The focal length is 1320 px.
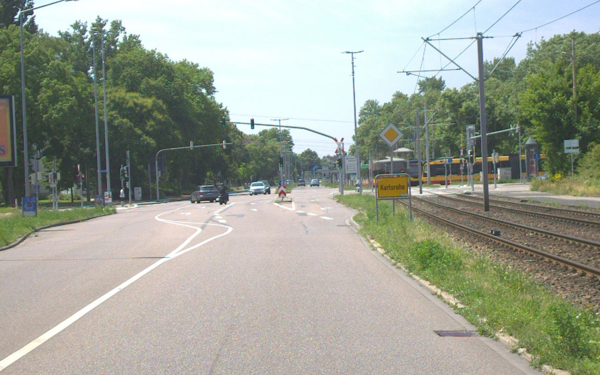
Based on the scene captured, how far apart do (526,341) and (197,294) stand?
6624 mm

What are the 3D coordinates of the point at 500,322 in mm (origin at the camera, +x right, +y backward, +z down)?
(2096, -13801, 1402)

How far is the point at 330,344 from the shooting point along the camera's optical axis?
12763mm

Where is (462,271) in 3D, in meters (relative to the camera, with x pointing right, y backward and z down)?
(2.46, -19.94, 1.27)

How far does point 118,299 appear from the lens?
17276mm

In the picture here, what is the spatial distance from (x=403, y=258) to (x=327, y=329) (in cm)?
1110

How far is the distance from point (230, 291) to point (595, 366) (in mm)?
9073

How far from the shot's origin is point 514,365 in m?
11.3

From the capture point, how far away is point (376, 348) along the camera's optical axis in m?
12.5

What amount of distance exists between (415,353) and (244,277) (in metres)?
9.34

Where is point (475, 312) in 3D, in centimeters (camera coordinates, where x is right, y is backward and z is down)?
(201, -1505, 142)

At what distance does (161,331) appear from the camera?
13.7 metres

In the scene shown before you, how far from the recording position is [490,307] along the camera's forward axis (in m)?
15.1

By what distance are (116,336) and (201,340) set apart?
89cm

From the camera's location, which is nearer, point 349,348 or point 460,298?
point 349,348

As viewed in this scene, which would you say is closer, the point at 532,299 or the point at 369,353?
the point at 369,353

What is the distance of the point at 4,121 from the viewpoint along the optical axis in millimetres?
52349

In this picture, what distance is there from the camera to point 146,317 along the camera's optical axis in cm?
1510

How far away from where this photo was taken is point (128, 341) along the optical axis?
12.9m

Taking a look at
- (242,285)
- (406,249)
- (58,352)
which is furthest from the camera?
(406,249)

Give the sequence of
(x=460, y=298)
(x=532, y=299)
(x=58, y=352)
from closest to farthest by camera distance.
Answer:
(x=58, y=352)
(x=532, y=299)
(x=460, y=298)

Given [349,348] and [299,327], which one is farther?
[299,327]

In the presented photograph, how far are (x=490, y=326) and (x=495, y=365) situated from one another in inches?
95.5
